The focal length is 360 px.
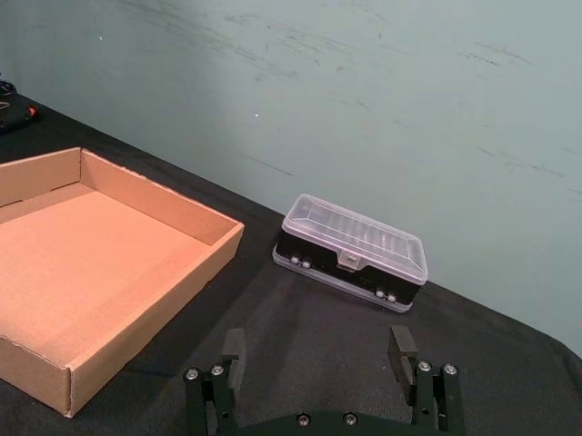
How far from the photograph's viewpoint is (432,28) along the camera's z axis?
0.571 meters

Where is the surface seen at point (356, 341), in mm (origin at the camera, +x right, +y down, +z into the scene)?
(58, 109, 317)

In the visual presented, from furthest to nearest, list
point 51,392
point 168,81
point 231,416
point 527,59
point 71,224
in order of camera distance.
point 168,81, point 527,59, point 71,224, point 51,392, point 231,416

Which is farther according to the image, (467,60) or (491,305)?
(491,305)

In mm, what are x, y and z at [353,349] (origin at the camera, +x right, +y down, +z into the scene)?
(54, 113, 308)

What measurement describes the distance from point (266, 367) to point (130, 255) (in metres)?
0.156

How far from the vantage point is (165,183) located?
0.451 m

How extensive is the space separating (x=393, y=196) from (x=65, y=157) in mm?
541

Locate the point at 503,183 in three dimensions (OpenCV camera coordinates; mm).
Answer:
(369, -62, 616)

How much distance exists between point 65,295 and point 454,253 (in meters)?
0.649

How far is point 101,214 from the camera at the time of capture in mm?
353

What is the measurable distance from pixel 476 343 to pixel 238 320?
0.830 ft

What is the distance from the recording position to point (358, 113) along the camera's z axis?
25.93 inches

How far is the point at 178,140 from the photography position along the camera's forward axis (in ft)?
2.667

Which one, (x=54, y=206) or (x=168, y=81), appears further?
(x=168, y=81)

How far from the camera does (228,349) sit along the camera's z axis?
0.479 ft

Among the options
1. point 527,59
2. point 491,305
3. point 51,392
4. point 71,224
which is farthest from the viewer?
point 491,305

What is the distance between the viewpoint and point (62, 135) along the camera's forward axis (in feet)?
1.556

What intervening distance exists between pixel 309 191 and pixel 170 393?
56.2cm

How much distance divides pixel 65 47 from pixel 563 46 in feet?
3.231

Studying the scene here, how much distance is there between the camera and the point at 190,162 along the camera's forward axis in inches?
32.42

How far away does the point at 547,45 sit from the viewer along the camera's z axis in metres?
0.529

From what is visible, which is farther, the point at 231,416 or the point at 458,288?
the point at 458,288
